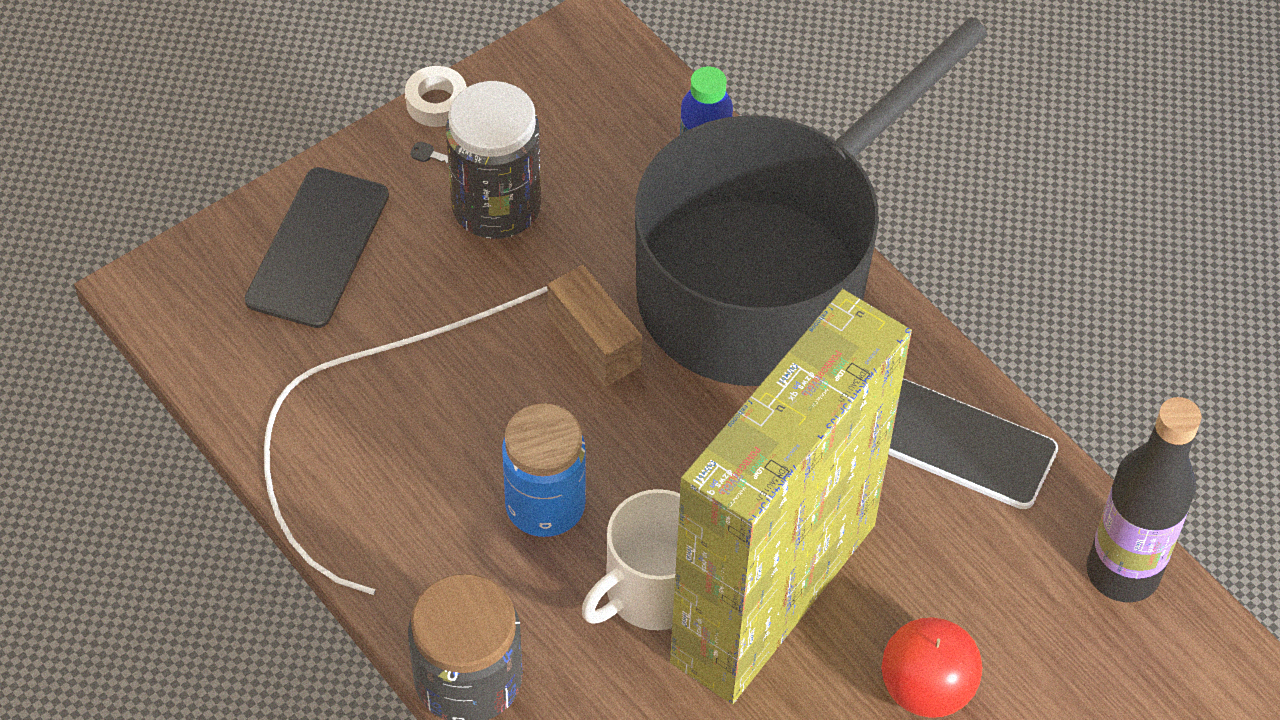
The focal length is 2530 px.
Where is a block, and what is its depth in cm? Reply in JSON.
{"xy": [594, 325], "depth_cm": 208.2}
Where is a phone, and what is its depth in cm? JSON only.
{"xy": [970, 446], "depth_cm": 207.1}
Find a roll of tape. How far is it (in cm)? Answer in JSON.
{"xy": [427, 84], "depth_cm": 227.1}
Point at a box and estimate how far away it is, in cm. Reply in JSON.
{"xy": [785, 494], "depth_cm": 174.7}
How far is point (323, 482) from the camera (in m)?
2.05
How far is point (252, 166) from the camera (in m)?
3.28
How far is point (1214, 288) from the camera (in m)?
3.19
